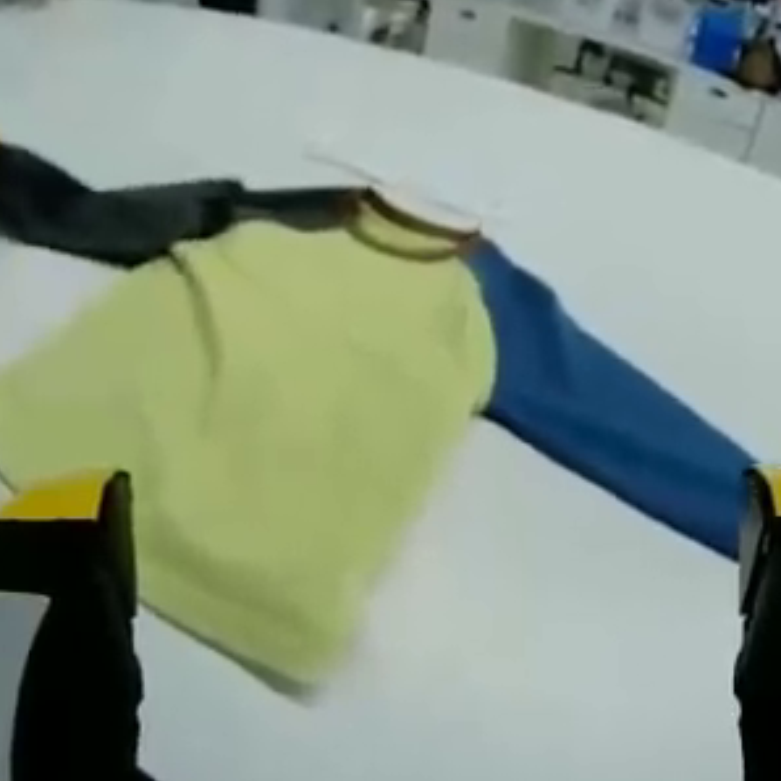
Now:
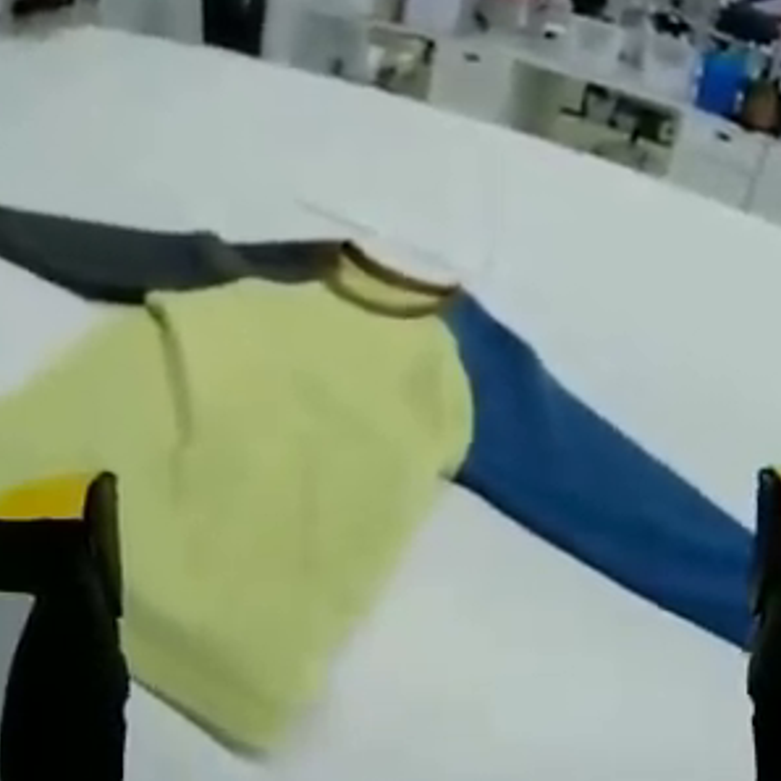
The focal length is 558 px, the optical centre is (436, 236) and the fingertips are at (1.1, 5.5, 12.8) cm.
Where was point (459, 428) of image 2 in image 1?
[484, 367]
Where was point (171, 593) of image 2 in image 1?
[205, 529]
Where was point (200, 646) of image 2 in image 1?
[235, 580]
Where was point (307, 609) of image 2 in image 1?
[341, 543]
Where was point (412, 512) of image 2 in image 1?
[442, 447]
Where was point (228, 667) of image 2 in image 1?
[264, 601]
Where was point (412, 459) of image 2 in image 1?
[440, 397]
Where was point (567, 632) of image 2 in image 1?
[599, 562]
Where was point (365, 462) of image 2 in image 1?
[393, 400]
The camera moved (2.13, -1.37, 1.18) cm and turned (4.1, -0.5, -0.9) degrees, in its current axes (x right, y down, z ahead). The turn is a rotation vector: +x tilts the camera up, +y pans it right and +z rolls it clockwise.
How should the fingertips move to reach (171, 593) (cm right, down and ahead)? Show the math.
In image 1: (205, 529)
Lens distortion: too large to triangulate
Depth by eye ≈ 22.3 cm
Right of the camera ≈ -13.9 cm
Down from the camera ≈ 18.7 cm
Offset = (right, down, depth) − fingertips = (-13.9, 18.7, 22.3) − (1.1, 5.5, 12.8) = (-15.0, 13.2, 9.5) cm
Between the fingers? no
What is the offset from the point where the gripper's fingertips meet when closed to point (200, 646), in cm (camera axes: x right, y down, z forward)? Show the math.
In image 1: (235, 580)
Lens distortion: too large to triangulate
Depth by eye ≈ 20.0 cm
Right of the camera ≈ -11.6 cm
Down from the camera ≈ 20.2 cm
Offset = (right, down, depth) − fingertips = (-11.6, 20.2, 20.0) − (1.1, 5.5, 12.8) = (-12.7, 14.7, 7.2) cm
Between the fingers? no
